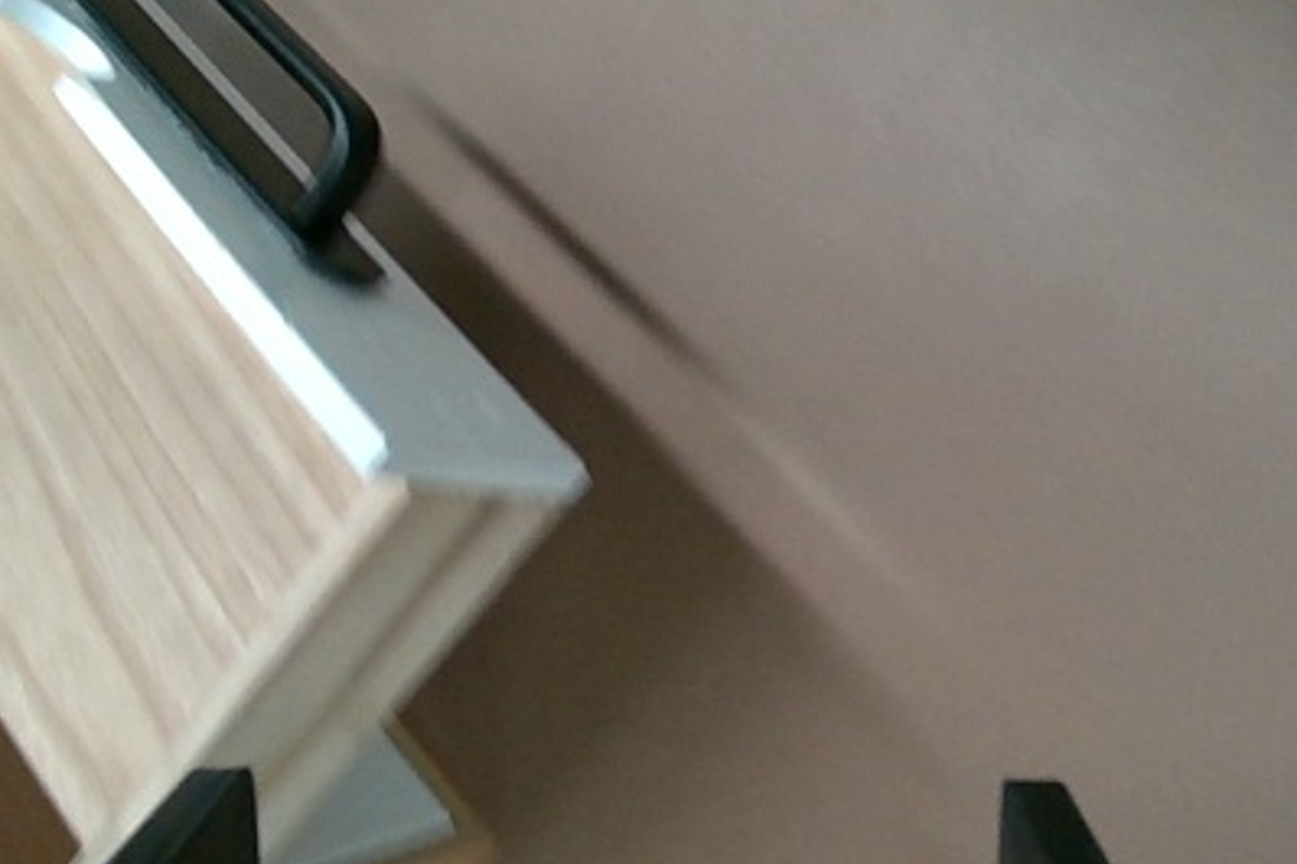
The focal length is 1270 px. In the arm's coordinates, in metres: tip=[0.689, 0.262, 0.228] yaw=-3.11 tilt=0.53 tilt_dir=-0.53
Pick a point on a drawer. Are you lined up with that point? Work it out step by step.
Drawer: pixel (66, 405)
Going straight down, the gripper lands at: (1029, 655)
Error right in the picture ≈ -0.260 m
Error up in the picture ≈ 0.077 m
Picture right, in the arm's axes = (cos(yaw), sin(yaw)) = (cos(-3.11), sin(-3.11)) = (-1.000, -0.032)
Picture up, in the arm's axes = (-sin(yaw), cos(yaw)) = (0.032, -1.000)
Move = error right · picture right + error up · picture up = -0.260 · (-1.000, -0.032) + 0.077 · (0.032, -1.000) = (0.262, -0.069) m
Goal = tip + move = (0.689, 0.262) + (0.262, -0.069) = (0.951, 0.193) m
Distance to move = √(0.262² + (-0.069)²) = 0.271 m
Lined up (within 0.02 m)? 0.271 ≥ 0.02, so no
